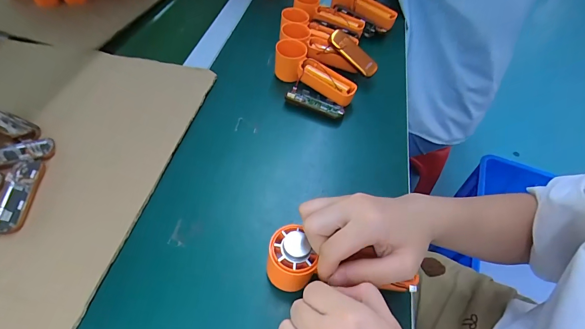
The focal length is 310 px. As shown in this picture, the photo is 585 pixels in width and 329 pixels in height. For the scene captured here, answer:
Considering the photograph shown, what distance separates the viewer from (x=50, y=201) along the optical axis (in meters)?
0.317

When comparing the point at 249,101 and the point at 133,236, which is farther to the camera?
the point at 249,101

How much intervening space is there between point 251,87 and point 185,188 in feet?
0.608

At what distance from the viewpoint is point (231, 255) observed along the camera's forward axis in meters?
0.296

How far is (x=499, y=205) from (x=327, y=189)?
187mm

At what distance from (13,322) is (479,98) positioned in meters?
0.806

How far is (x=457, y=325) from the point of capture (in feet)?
1.282

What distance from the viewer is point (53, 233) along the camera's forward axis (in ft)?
0.975

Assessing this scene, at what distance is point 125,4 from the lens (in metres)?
0.605

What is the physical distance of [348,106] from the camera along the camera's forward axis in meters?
0.427

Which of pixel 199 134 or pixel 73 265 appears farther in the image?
pixel 199 134

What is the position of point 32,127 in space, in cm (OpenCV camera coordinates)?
(-30.5, -4.3, 35.9)

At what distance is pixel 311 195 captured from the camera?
0.337 m

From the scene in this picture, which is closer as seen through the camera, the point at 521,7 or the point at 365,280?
the point at 365,280

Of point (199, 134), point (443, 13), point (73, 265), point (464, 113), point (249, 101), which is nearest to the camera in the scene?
point (73, 265)

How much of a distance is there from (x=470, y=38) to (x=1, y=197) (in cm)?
77.9

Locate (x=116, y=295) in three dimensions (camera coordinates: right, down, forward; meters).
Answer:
(-0.154, 0.115, 0.268)

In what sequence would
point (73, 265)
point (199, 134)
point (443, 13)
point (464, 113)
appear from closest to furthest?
1. point (73, 265)
2. point (199, 134)
3. point (443, 13)
4. point (464, 113)

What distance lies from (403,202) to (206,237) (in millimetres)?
190

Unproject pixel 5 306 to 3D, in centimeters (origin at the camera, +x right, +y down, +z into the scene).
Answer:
(-23.6, 11.7, 25.2)

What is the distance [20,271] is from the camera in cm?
26.9

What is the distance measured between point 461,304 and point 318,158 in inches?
10.87

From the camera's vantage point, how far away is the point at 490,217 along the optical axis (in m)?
0.307
